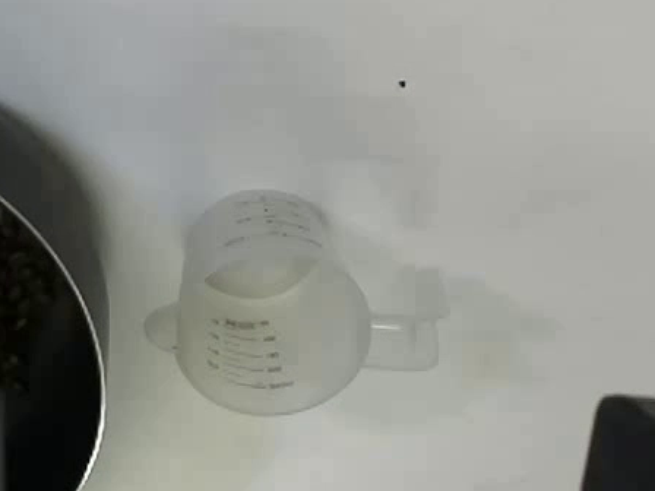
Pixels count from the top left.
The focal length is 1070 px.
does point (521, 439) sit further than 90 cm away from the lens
No
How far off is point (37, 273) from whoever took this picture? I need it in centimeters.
51.6
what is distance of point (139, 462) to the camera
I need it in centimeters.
59.0
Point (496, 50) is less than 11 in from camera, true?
No
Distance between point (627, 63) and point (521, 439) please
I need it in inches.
8.2
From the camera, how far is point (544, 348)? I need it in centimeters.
59.0
